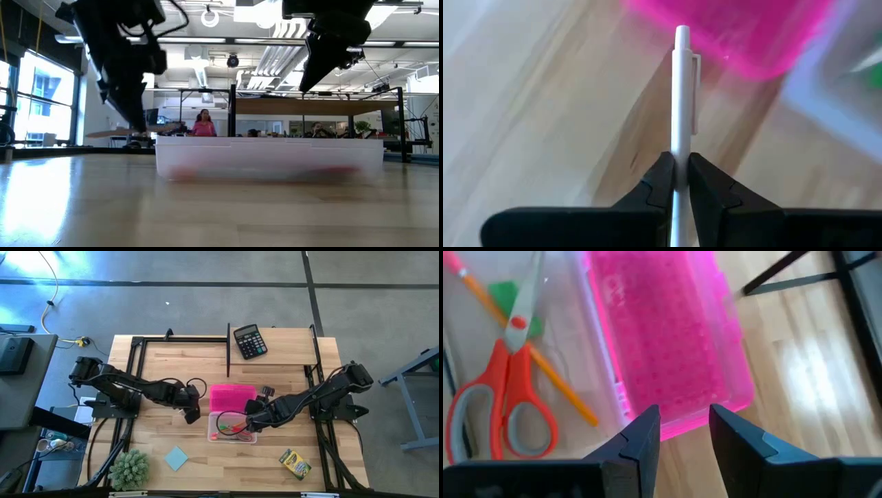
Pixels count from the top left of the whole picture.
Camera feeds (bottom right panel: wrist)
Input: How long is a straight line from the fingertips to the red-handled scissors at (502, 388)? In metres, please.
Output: 0.143
